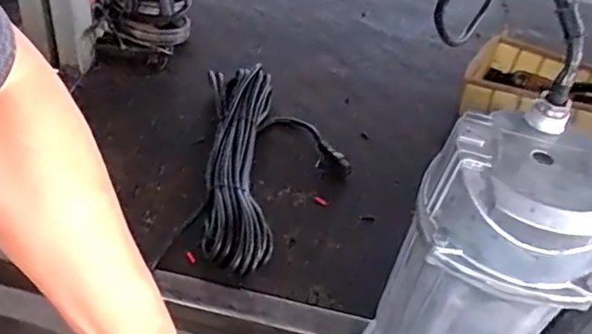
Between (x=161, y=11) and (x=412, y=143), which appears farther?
(x=161, y=11)

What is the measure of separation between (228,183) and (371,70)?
1.335 ft

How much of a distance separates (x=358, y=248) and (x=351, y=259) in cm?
2.2

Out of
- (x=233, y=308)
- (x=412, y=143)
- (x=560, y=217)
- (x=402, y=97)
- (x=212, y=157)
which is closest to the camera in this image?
(x=560, y=217)

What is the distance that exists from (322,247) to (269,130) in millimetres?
219

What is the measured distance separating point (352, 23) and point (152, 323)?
0.814 metres

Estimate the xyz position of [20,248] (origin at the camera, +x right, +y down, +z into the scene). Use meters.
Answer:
(-0.189, 0.056, 0.385)

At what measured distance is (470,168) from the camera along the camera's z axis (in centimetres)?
39.4

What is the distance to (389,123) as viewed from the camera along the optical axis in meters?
0.891

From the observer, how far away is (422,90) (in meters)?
0.954

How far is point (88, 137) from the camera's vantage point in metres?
0.402

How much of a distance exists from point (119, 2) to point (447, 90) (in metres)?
0.556

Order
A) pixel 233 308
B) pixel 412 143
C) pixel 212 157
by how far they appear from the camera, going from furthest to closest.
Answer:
pixel 412 143 → pixel 212 157 → pixel 233 308

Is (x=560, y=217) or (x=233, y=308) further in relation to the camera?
(x=233, y=308)

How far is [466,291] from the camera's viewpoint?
1.386ft

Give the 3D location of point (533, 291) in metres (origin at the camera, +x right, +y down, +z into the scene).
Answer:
(0.157, 0.083, 0.403)

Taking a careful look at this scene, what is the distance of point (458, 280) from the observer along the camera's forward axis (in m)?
0.417

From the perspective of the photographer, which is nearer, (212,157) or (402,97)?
(212,157)

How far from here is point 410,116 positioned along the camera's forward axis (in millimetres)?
897

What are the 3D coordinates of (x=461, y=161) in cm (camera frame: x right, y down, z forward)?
(10.8, -0.4, 39.5)

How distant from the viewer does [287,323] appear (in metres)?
0.619

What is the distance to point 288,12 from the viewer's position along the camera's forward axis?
110.6cm
